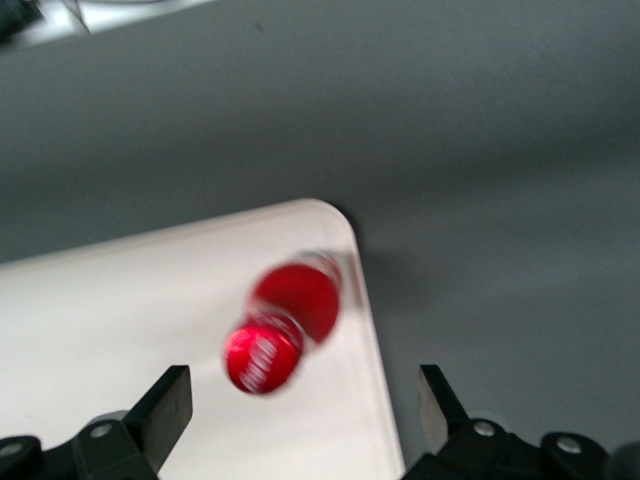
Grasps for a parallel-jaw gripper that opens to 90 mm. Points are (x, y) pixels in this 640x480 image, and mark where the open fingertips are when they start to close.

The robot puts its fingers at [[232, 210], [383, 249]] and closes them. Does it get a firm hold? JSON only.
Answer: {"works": false, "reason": "misses"}

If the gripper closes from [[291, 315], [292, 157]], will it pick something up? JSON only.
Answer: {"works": false, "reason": "finger_hits_object"}

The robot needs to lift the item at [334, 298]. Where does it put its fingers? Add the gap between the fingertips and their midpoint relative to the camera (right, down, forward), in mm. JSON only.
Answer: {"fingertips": [[233, 293], [333, 347]], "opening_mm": 59, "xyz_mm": [-21, 41, 198]}

